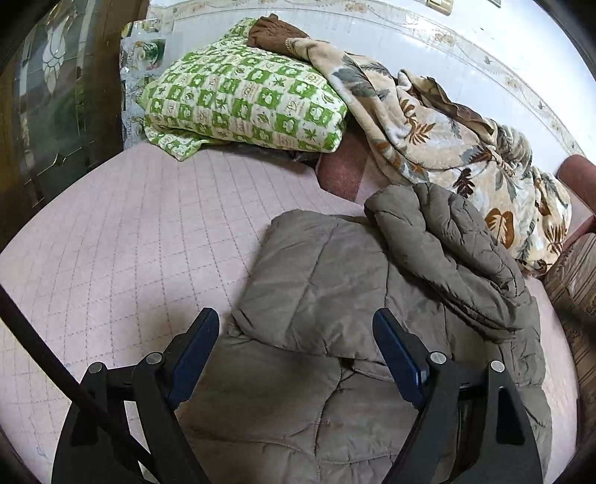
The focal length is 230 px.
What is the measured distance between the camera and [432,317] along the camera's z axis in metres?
0.18

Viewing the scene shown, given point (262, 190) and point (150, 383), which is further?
point (262, 190)

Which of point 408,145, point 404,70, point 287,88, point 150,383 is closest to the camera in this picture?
point 150,383

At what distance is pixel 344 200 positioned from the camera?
488mm

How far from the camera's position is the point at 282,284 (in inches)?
7.88

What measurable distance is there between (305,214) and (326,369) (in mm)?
178

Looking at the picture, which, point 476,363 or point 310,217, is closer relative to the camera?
point 476,363

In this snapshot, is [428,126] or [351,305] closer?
[351,305]

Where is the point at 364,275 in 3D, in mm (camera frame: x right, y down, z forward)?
(63, 25, 209)

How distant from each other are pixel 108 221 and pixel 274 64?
420 millimetres

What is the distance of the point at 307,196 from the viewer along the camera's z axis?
0.45 metres

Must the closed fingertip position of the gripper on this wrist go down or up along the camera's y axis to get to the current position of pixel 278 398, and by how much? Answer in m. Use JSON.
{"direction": "down", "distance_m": 0.077}

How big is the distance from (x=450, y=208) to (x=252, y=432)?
0.33 metres

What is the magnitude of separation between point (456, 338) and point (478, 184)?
0.43 metres

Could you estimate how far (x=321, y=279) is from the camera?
0.668ft

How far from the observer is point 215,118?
0.39 meters

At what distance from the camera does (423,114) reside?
421mm

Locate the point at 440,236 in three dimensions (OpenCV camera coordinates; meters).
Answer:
(0.173, -0.014, 0.239)

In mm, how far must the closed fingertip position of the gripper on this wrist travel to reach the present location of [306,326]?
49

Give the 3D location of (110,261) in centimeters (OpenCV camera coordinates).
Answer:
(-24.3, 1.7, 22.5)

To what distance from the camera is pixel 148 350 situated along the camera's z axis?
16.8 cm

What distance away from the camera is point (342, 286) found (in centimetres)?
19.7

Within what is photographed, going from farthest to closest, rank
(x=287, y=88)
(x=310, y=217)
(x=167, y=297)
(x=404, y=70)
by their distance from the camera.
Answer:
(x=404, y=70) > (x=287, y=88) > (x=310, y=217) > (x=167, y=297)

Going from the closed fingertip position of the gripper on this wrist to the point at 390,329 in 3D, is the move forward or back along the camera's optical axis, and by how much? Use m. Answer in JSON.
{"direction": "back", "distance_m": 0.040}

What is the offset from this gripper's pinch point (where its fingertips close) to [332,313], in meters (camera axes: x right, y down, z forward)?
(0.028, 0.017, 0.046)

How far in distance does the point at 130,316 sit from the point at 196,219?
0.18 metres

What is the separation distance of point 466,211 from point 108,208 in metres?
0.57
